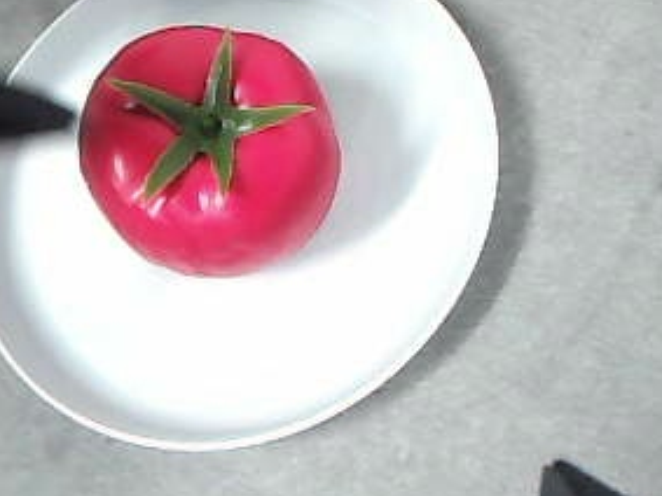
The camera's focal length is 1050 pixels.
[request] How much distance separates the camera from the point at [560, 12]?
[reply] around 363 mm
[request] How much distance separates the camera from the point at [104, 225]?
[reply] around 368 mm
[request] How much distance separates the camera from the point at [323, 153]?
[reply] around 320 mm
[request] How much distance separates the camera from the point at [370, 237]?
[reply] around 346 mm
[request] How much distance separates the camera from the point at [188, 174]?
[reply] around 302 mm
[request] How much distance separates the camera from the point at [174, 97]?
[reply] around 304 mm
